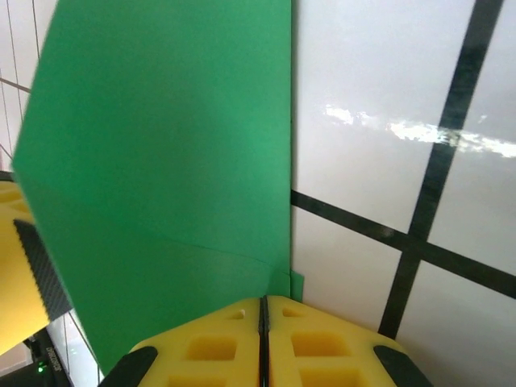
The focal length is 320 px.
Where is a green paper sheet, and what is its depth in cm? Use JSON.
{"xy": [153, 155], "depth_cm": 9.3}
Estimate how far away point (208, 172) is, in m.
0.09
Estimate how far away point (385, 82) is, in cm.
6.4
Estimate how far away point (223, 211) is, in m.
0.09
